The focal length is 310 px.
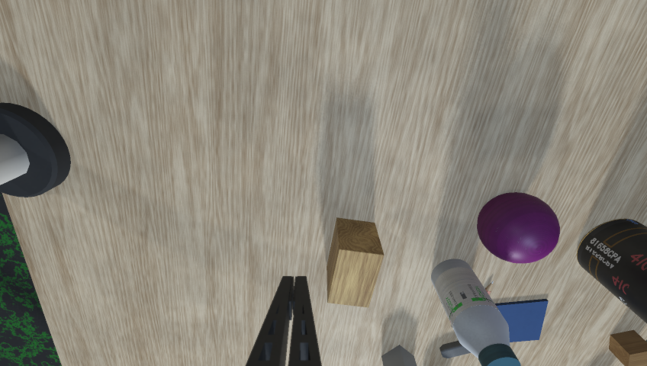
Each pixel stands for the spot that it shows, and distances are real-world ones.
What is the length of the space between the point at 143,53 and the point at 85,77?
59mm

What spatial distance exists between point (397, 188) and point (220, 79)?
20.2 cm

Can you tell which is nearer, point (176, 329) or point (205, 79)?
point (205, 79)

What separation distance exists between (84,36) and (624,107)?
490 millimetres

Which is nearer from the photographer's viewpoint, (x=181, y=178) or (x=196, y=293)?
(x=181, y=178)

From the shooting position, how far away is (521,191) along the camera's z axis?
1.073 ft

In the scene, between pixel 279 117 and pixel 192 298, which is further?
pixel 192 298

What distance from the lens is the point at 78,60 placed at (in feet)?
0.895

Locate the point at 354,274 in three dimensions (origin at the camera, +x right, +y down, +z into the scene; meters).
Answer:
(0.030, 0.088, 0.300)

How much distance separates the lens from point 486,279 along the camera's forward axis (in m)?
0.377

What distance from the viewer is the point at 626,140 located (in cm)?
30.5

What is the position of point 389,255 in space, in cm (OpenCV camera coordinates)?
(7.7, 8.4, 36.1)

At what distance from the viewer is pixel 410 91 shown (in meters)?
0.284

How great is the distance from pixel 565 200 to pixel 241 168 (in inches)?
13.56

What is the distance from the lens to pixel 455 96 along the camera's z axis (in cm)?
28.6

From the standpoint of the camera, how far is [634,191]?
1.075ft

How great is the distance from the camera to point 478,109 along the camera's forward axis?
29.1cm
